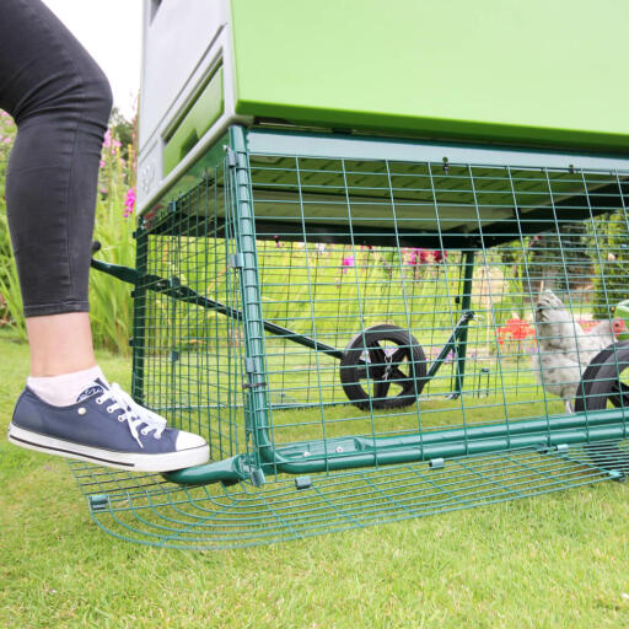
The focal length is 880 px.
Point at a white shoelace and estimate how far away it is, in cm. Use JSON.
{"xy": [132, 413], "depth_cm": 123.4}
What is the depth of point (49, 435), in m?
1.195
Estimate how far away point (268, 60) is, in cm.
135.4
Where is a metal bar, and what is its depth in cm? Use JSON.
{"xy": [250, 296], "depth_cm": 129.8}
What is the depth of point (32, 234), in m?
1.145
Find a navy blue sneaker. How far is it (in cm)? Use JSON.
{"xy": [105, 431], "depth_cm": 119.8}
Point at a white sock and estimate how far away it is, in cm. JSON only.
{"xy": [64, 386], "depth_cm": 117.9}
